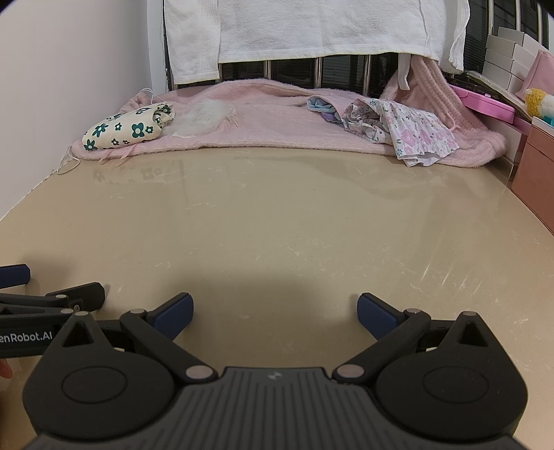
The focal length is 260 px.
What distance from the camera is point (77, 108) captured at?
1.314 feet

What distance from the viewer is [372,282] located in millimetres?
178

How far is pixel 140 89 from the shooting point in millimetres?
623

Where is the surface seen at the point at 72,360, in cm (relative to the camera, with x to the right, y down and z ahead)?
(-5.4, 3.3, 4.7)

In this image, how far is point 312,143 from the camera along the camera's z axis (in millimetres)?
374

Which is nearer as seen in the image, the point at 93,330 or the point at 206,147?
the point at 93,330

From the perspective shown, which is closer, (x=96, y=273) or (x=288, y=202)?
(x=96, y=273)

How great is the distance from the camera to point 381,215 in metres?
0.243

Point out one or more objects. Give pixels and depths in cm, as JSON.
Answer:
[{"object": "beige table", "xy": [277, 215], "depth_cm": 24.2}, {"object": "green-flowered cloth", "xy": [127, 126], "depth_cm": 36.0}, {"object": "pink blanket", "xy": [270, 127], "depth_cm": 40.7}, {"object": "crumpled pink-flowered garment", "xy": [405, 129], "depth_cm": 33.1}]

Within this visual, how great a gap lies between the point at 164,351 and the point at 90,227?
0.782 ft

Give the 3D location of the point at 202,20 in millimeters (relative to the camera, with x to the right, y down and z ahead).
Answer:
(-172, -500, 429)

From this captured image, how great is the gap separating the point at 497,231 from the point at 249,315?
288 millimetres

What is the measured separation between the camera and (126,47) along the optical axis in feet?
1.632

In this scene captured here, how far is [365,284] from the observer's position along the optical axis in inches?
6.96

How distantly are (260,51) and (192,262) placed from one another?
0.546 metres

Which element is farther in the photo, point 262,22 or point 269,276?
point 262,22

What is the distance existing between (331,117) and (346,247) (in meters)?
0.359

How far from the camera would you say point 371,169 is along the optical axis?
0.325 metres
